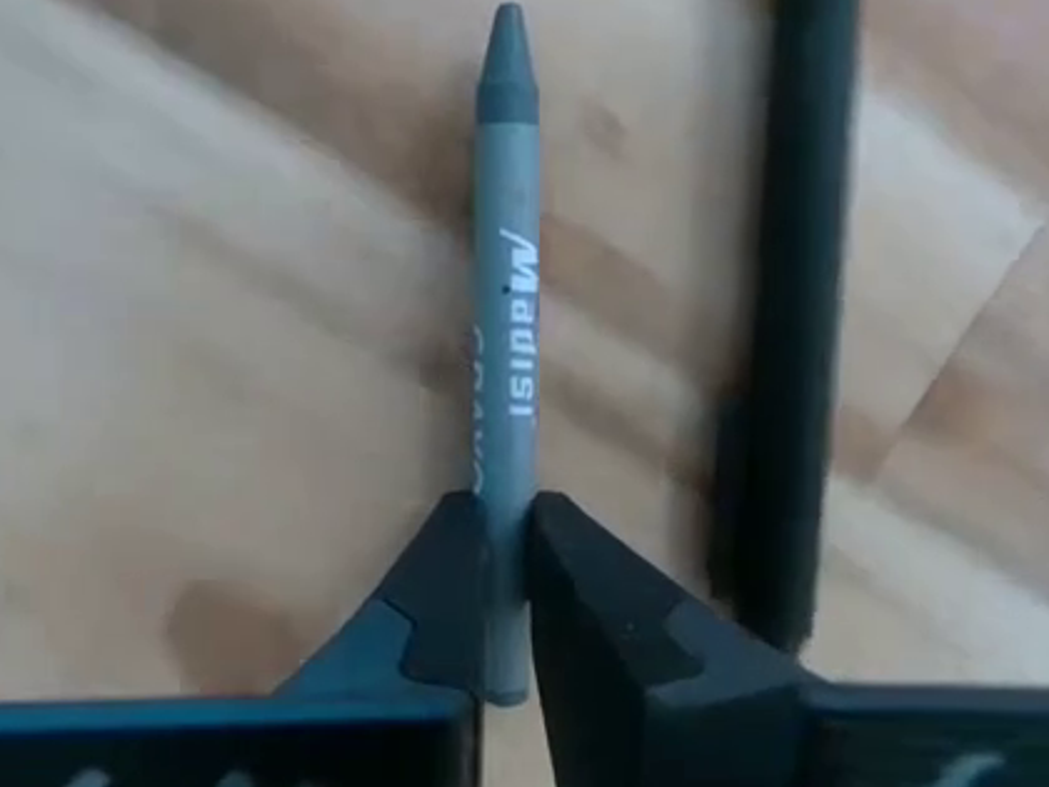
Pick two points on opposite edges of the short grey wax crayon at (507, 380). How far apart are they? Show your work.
Real span ≈ 8.6 cm
Opposite edges: (507, 6), (507, 703)
Span in the image = 703 − 6 = 697 px
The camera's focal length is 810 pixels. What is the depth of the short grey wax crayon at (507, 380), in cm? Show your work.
Distance from the camera = focal length × real span ÷ span in the image = 810 × 8.6 ÷ 697 = 10.0 cm
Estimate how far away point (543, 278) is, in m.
0.106
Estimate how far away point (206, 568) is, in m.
0.112
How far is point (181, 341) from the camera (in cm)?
10.7
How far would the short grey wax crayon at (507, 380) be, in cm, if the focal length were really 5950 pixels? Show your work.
Distance from the camera = focal length × real span ÷ span in the image = 5950 × 8.6 ÷ 697 = 73.4 cm
